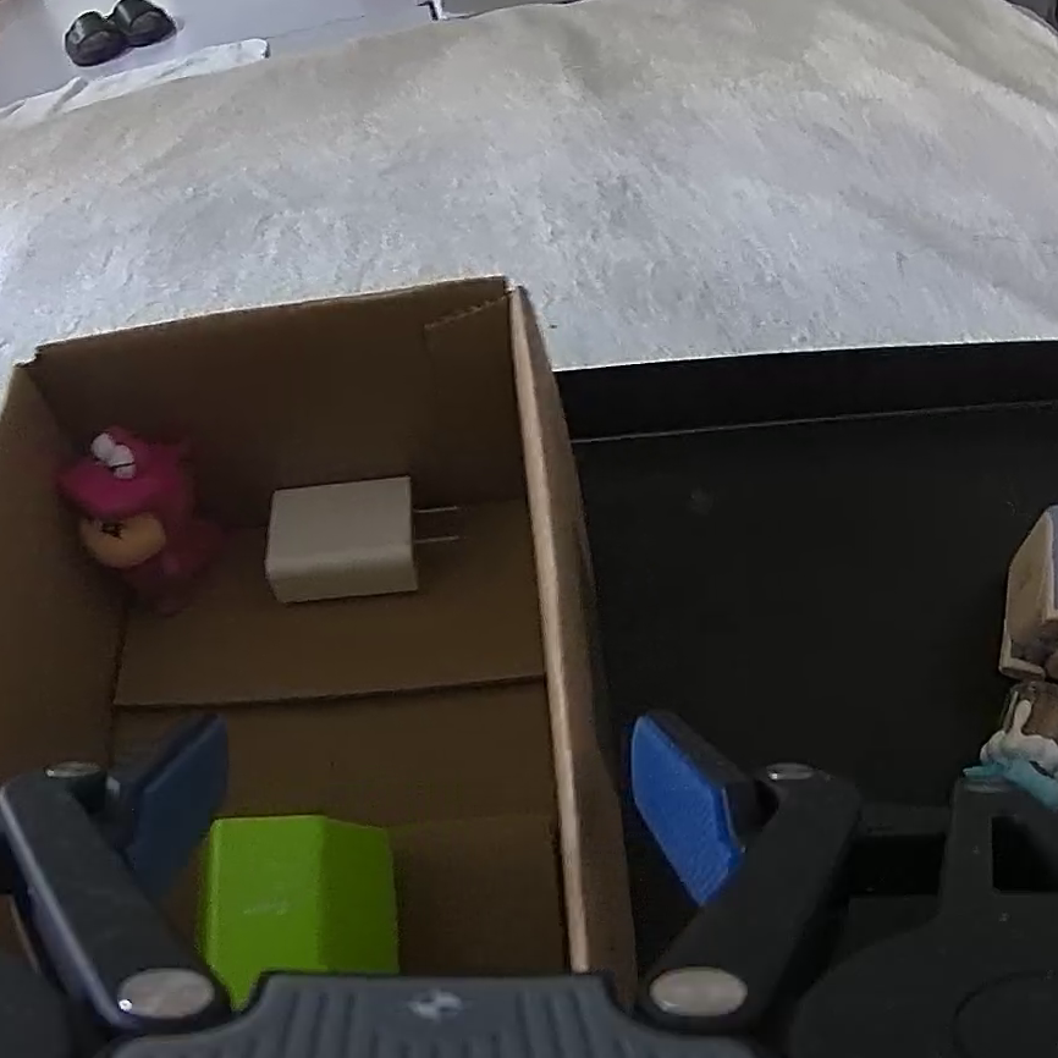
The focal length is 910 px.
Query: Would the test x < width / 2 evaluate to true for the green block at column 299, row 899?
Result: yes
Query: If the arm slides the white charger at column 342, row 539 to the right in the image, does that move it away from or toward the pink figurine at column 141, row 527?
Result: away from
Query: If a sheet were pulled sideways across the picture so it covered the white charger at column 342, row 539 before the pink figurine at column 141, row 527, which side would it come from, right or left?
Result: right
